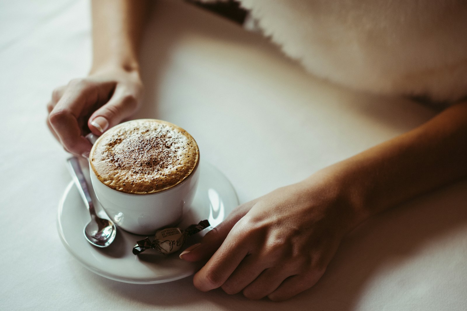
### Where along the depth axis is the cappuccino cup at column 144, row 174, counting from the camera, in centimetres?
33.2 centimetres

### Before the grasp: does the white saucer at column 125, row 242 fit within a 20 centimetres grip aperture? True or false?
True

### How wide does the hand have to open to take the cappuccino cup at column 144, row 174, in centimetres?
9.2 centimetres

### How wide is the wrapped candy at column 169, row 239 where the fingers would close on it, in centimetres?
1.9 centimetres

### What's the distance to the white saucer at column 125, row 242 from the camera position, in centimetres?
35.3 centimetres

### What length does the wrapped candy at column 169, row 239 have, in centimetres?
6.3 centimetres

